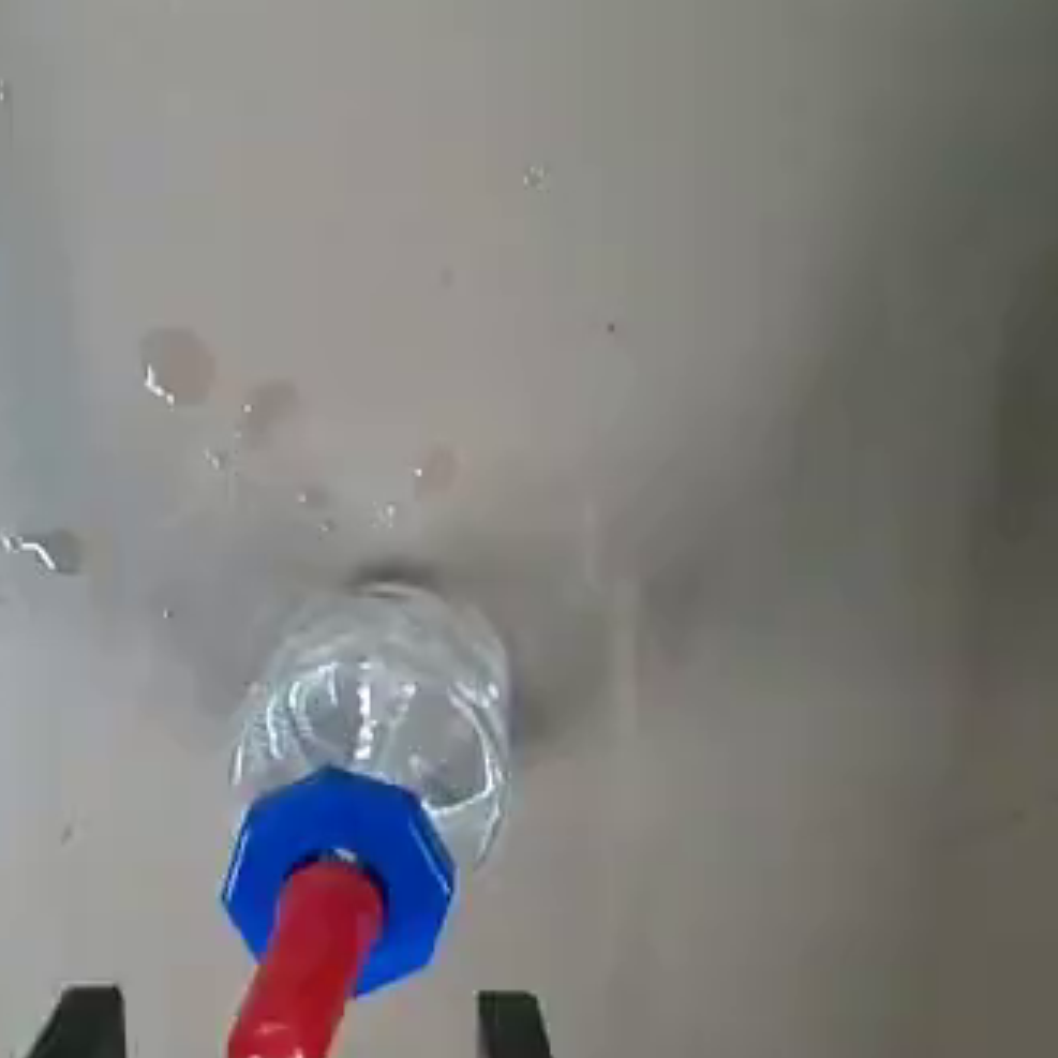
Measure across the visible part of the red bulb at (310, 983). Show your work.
Real size ≈ 1.3 cm
Endpoints: (258, 965), (349, 998)
Apparent size = √((349 − 258)² + (998 − 965)²) = 97 px
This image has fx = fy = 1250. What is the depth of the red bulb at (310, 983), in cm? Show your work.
Distance = focal length × real size / apparent size = 1250 × 1.3 / 97 = 16.8 cm
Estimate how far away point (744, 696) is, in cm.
28.5
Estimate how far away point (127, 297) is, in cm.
27.9
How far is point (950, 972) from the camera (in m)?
0.296
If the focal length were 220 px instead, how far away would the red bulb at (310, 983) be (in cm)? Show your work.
Distance = focal length × real size / apparent size = 220 × 1.3 / 97 = 2.9 cm
